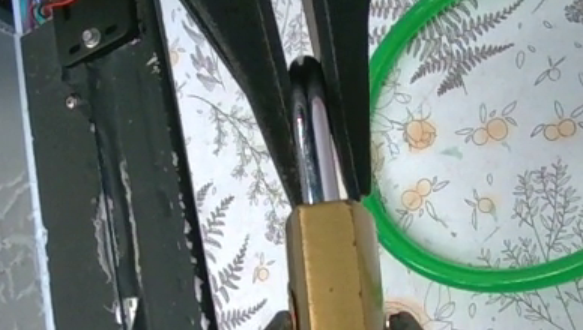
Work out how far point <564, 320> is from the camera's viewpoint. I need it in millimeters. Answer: It's 309 millimeters away.
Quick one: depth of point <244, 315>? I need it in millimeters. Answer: Roughly 394 millimeters.
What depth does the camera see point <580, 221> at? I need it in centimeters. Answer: The camera is 31.9 centimeters from point <580, 221>.
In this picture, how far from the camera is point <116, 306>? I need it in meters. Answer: Close to 0.436 meters.
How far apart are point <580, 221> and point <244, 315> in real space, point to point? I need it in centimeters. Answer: It comes to 20.2 centimeters.
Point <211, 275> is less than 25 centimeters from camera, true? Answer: No
